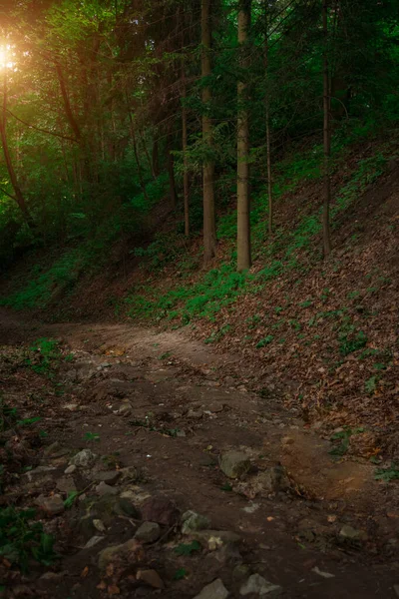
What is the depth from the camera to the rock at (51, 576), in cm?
268.4
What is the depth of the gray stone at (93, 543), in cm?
311.9
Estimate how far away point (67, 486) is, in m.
3.885
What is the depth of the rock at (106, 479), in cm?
407.4
